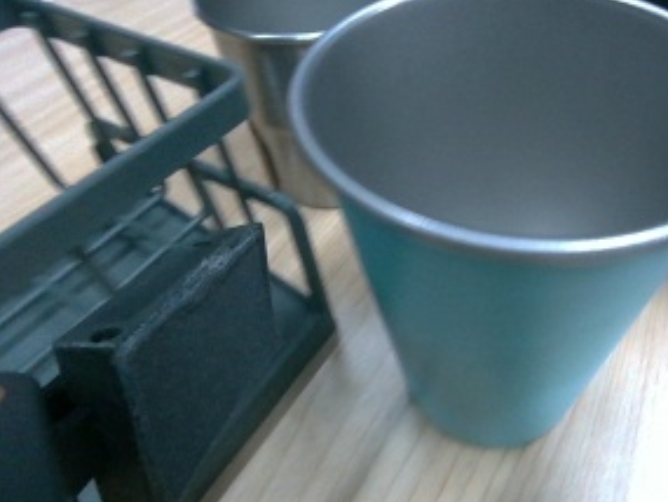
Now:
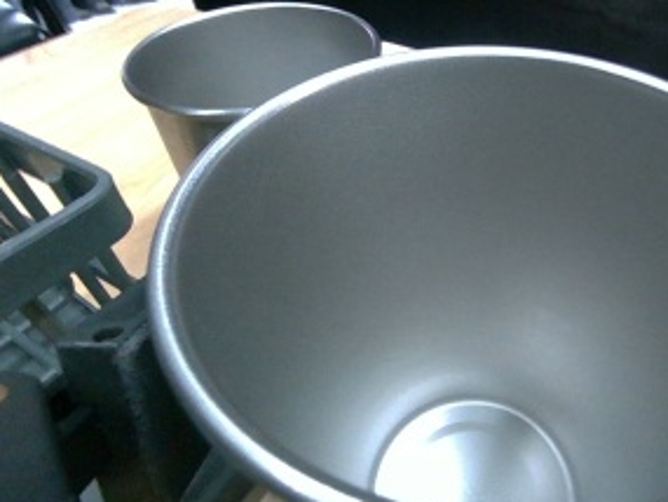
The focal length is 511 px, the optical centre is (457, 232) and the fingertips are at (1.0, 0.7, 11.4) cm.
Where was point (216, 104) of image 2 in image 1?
[271, 30]
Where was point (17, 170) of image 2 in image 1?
[148, 76]
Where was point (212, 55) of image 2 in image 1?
out of view
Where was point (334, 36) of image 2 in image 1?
out of view
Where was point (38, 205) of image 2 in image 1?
[161, 107]
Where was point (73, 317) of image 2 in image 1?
[165, 217]
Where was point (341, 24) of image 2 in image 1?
out of view
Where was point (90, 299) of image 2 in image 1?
[187, 201]
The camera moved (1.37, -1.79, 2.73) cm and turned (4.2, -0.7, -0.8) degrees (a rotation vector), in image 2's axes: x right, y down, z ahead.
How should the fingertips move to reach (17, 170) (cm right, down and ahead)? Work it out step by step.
In image 1: (148, 76)
Lens distortion: small
Corrected for the turn = (148, 76) rotated by (-4.2, 0.7, 0.8) degrees = (164, 113)
Disparity in x = 164 − 17 = 147 px
Pixels from centre = 164 − 457 = -293 px
Depth = (focal length × move right − pixels from centre × move ahead) ÷ disparity = (511 × 1.37 − (-293) × 2.73) ÷ 147 = (700.07 − (-799.89)) ÷ 147 = 1499.96 ÷ 147 = 10.2 cm
Right of the camera = (x − centre x) × depth ÷ focal length = (17 − 457) × 10.2 ÷ 511 = -8.8 cm
Down from the camera = (y − centre y) × depth ÷ focal length = (170 − 232) × 10.2 ÷ 511 = -1.2 cm
Offset = (right, down, depth) − fingertips = (-8.8, -1.2, 10.2) − (1.0, 0.7, 11.4) = (-9.8, -1.9, -1.2) cm
Would closing now pinch that exact spot? no
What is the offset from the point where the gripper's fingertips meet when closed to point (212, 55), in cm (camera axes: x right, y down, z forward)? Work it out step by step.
In image 1: out of view, so can't triangulate
Depth by eye ≈ 18.5 cm
Right of the camera ≈ -9.0 cm
Down from the camera ≈ -6.5 cm
Offset = (right, down, depth) − fingertips = (-9.0, -6.5, 18.5) − (1.0, 0.7, 11.4) = (-10.0, -7.2, 7.1) cm
Would closing now pinch that exact spot? no
